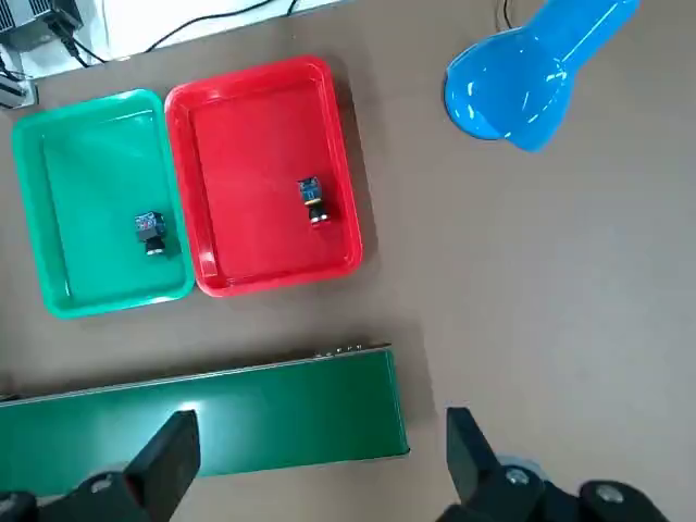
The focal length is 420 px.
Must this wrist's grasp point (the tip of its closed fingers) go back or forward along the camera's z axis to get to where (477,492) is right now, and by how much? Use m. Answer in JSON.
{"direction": "back", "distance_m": 0.062}

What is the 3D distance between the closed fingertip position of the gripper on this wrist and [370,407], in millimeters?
472

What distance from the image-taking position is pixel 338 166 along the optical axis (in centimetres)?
62.2

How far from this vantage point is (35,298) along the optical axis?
71.6 centimetres

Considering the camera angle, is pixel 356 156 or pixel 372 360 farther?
pixel 356 156

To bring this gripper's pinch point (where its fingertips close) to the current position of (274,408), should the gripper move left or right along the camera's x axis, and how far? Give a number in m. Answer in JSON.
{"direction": "left", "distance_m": 0.101}

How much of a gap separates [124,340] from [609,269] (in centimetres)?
77.8

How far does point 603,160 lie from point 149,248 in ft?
2.299

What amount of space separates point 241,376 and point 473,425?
547 millimetres

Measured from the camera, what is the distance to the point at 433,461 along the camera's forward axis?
66.0 cm

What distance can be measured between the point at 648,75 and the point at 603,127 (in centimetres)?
9.4

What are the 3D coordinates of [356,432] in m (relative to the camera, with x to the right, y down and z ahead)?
(0.009, 0.244, 0.605)

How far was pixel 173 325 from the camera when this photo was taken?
2.275 ft

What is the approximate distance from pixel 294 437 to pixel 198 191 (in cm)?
40.6

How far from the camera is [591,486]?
91 mm

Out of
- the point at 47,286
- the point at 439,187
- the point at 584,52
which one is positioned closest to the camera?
the point at 584,52

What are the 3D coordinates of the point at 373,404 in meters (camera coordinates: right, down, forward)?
(0.034, 0.201, 0.600)

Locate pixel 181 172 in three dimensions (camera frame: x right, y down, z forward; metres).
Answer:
(-0.260, -0.140, 0.647)

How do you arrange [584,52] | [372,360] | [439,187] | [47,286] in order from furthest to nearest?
[47,286]
[439,187]
[372,360]
[584,52]

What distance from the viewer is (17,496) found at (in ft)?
0.310

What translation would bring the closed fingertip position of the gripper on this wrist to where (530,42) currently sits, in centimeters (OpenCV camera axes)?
(15.0, -22.8, 17.2)

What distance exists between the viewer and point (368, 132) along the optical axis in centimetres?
64.7

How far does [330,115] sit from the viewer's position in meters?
0.617

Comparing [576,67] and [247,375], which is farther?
[247,375]

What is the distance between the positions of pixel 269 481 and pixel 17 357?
485 mm

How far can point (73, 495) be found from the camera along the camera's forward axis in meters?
0.094

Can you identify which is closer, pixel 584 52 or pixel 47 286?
pixel 584 52
